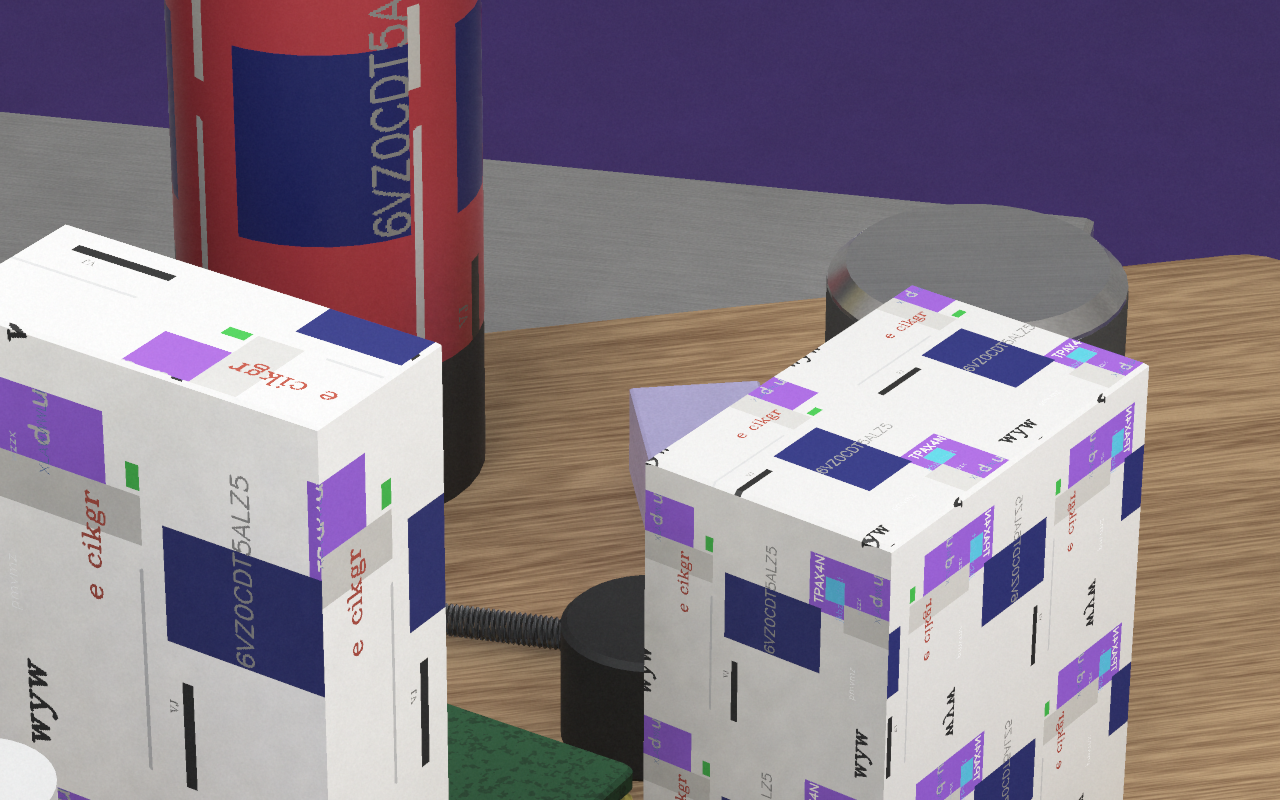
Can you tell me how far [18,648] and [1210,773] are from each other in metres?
0.31

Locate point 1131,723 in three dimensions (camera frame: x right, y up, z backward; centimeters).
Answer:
(11.4, -7.5, -118.7)

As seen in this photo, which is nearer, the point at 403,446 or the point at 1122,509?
the point at 403,446

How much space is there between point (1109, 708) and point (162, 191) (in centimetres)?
46.0

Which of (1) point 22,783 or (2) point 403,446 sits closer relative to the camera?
(1) point 22,783

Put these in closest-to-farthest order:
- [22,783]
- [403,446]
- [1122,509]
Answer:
[22,783], [403,446], [1122,509]

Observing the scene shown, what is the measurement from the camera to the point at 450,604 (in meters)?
1.21

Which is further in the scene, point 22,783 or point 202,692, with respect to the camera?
point 202,692

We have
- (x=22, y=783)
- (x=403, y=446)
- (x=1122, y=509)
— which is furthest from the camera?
(x=1122, y=509)

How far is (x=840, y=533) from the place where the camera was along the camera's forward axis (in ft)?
3.14

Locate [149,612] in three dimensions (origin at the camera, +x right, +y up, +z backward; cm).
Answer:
(-9.2, -4.0, -96.3)

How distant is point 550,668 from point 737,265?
213 mm

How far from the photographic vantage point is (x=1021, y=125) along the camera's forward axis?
319.3 centimetres

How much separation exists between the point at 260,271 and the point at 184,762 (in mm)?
275

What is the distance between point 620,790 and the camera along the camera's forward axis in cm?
111.2

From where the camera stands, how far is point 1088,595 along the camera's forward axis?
102.2cm

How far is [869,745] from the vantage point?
38.30 inches

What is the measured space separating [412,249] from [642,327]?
0.14m

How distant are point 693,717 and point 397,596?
0.239ft

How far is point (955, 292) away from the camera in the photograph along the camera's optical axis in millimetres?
1111

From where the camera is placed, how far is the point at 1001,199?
10.181 feet

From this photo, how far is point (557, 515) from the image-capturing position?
1.27 meters

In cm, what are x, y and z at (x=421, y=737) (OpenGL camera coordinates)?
(-4.2, -6.4, -98.0)
